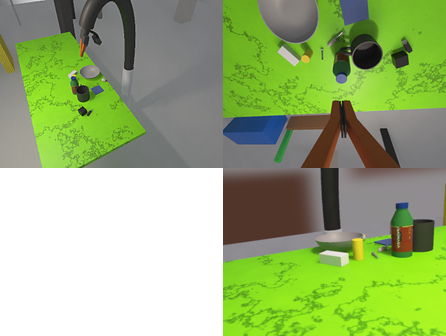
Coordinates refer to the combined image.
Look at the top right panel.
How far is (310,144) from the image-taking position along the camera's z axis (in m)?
2.376

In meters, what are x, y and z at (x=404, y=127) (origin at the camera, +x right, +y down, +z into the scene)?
(1.125, 0.699, 1.760)

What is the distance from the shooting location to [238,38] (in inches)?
14.36

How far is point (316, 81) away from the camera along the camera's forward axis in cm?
45.9

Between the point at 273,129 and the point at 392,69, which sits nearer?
the point at 392,69

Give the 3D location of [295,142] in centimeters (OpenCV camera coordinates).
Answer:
(-84.9, 127.0, 236.5)

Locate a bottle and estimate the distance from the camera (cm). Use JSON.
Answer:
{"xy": [341, 67], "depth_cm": 28.8}

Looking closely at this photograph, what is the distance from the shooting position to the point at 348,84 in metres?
0.458

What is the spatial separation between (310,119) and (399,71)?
4.946ft

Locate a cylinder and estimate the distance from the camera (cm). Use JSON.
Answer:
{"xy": [307, 55], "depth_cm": 33.2}

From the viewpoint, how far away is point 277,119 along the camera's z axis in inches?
61.60

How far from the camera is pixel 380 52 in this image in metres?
0.297

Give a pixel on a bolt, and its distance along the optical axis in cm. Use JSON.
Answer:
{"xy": [322, 53], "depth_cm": 37.3}

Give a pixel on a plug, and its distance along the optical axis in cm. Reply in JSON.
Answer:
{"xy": [334, 39], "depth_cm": 33.7}

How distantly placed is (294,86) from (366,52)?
33.7 centimetres

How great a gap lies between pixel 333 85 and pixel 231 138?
1.841 m

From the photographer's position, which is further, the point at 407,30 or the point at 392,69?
the point at 392,69

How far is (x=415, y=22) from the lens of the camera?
0.305 meters

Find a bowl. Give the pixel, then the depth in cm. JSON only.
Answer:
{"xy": [289, 13], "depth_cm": 30.7}

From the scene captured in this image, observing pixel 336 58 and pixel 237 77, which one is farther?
pixel 237 77

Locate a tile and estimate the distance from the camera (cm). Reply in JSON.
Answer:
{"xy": [354, 6], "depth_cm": 28.8}

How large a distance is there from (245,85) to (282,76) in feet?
0.651

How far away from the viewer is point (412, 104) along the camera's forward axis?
0.507 metres
